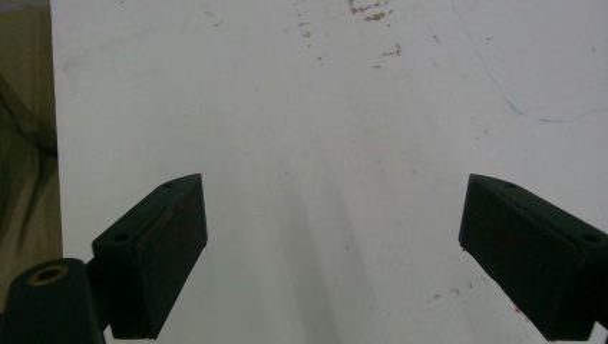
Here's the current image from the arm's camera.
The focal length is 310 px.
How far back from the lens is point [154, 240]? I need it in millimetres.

68 mm

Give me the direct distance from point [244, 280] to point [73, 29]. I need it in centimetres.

22.9 cm

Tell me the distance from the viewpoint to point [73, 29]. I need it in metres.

0.235 m

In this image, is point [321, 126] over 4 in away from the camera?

yep

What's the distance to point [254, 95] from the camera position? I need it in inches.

8.5 in

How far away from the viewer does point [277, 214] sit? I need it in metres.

0.191 m

